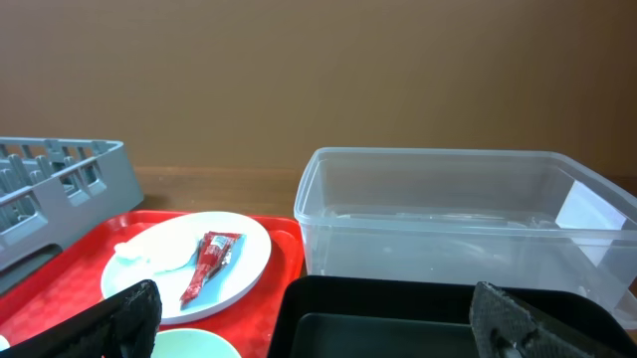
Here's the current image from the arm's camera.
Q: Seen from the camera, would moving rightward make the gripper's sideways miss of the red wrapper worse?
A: Yes.
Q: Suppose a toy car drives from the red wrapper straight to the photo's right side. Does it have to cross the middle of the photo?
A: Yes.
